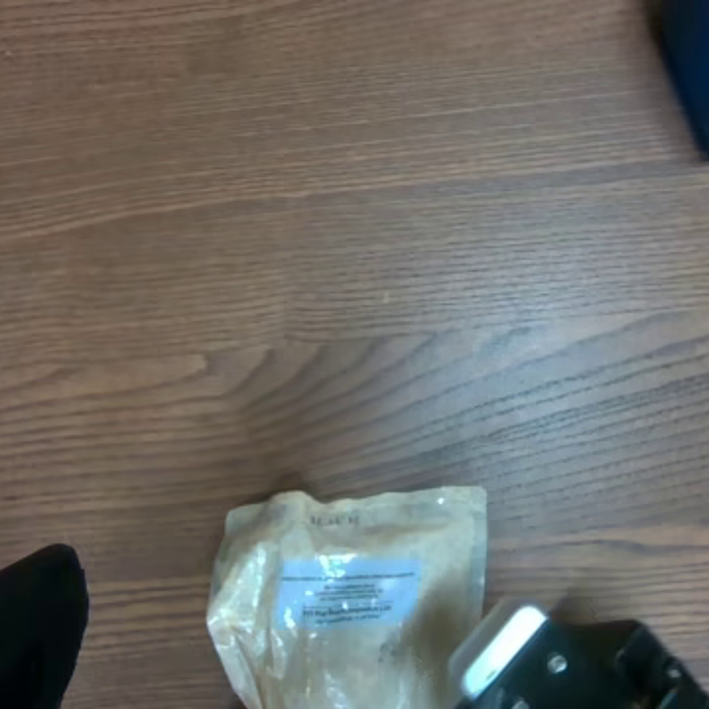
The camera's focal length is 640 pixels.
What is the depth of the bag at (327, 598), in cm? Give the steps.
True size ≈ 14.1 cm
Endpoints: (209, 598), (481, 598)
Size in the image = 481 - 209 = 272 px
Depth = focal length * true size / size in the image = 640 * 14.1 / 272 = 33.2 cm
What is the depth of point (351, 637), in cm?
32.3
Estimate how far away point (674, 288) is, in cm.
37.4
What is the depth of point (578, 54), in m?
0.391
